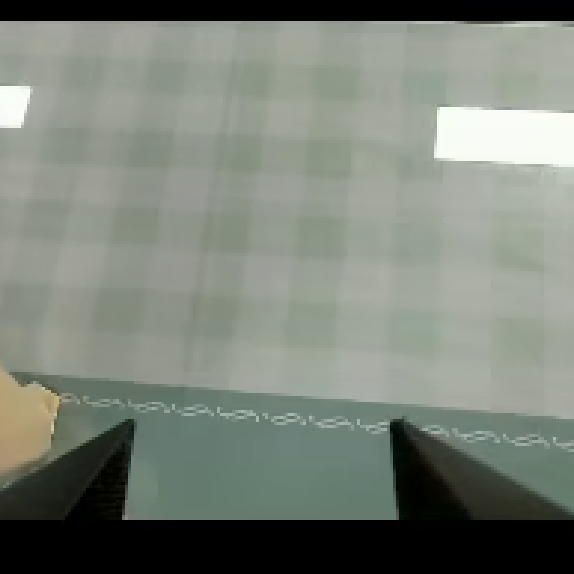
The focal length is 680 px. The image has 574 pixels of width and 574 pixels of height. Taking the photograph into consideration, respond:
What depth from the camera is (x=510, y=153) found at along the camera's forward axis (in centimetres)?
59.6

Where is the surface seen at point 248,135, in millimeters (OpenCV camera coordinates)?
(-35, -137, 618)

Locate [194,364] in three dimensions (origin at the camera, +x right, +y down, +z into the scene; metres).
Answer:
(-0.073, 0.061, 0.533)

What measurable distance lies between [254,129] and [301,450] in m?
0.29

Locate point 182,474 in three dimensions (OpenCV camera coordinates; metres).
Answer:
(-0.077, 0.139, 0.499)

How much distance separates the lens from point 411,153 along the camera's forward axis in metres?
0.60

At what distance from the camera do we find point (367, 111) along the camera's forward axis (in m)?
0.62

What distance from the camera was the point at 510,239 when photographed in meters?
0.57

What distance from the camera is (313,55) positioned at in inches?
25.57

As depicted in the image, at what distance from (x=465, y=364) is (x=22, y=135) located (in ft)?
1.45

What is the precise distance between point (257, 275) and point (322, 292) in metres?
0.06

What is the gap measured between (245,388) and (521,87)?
36.4 centimetres

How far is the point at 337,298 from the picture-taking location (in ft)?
1.80

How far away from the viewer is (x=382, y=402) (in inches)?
20.26

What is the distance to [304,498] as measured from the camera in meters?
0.49

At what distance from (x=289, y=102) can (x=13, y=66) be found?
27.4cm

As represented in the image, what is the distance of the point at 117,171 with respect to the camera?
1.989 feet

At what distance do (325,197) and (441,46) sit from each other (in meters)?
0.19
